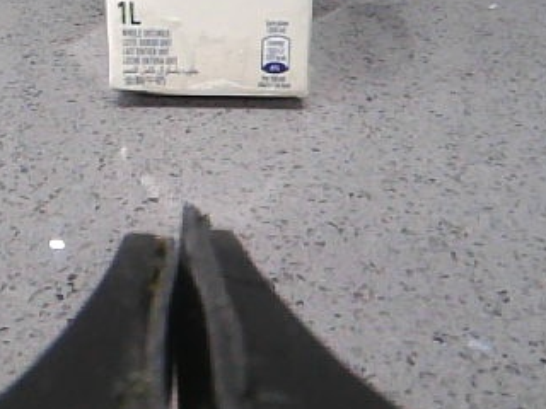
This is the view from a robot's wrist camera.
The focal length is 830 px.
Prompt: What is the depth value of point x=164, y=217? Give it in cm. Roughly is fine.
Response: 25 centimetres

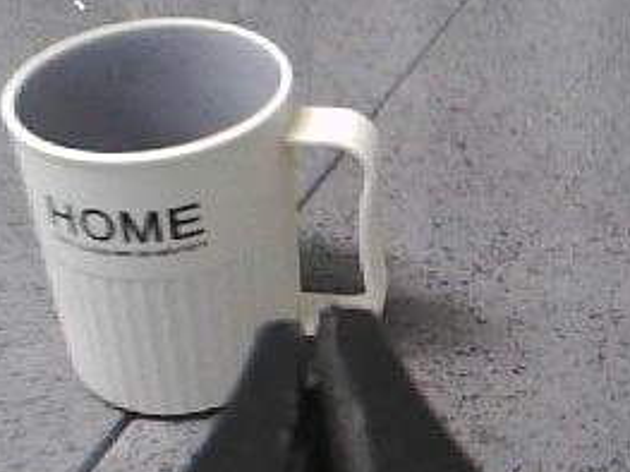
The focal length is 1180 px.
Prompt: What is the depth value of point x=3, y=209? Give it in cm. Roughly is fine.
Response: 46 centimetres

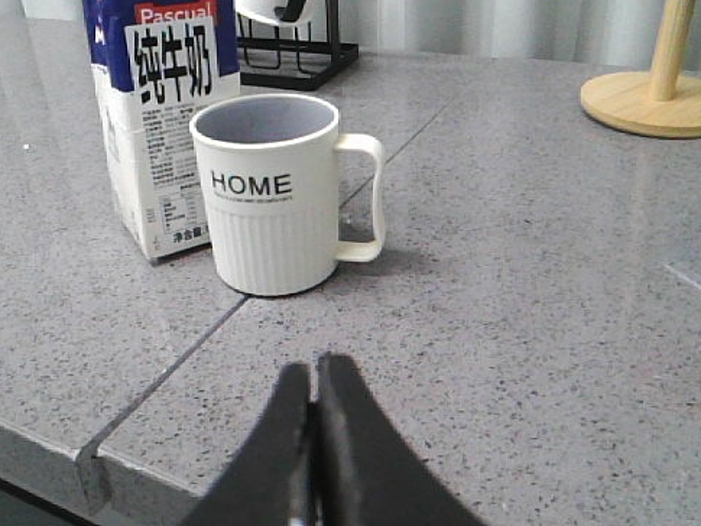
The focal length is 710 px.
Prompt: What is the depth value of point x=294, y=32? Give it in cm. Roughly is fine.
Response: 82 centimetres

